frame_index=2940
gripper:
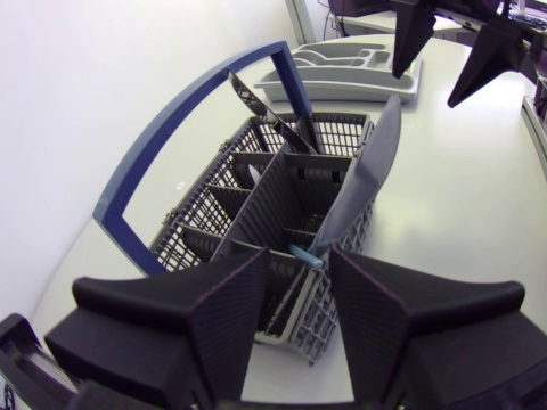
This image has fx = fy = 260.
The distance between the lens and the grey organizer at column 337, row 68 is 49.5 cm.
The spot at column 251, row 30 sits 91.5 cm from the camera.
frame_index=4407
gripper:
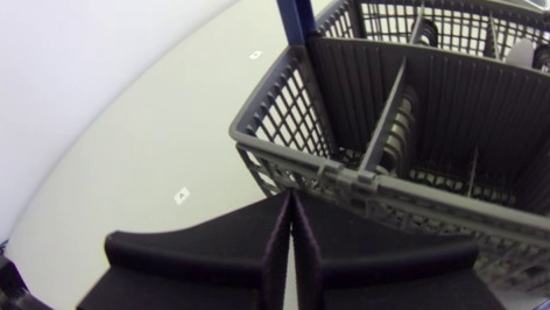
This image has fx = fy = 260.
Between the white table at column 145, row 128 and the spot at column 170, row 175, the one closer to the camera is the spot at column 170, row 175.
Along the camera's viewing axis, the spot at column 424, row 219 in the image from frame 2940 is 26.4 cm out.
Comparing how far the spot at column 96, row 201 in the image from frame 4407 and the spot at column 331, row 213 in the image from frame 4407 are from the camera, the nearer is the spot at column 331, row 213 in the image from frame 4407.
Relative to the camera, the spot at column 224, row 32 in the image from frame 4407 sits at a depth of 47.5 cm.
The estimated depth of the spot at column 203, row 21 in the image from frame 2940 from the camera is 71.2 cm.
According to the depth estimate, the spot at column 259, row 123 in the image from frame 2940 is 29.7 cm from the camera.
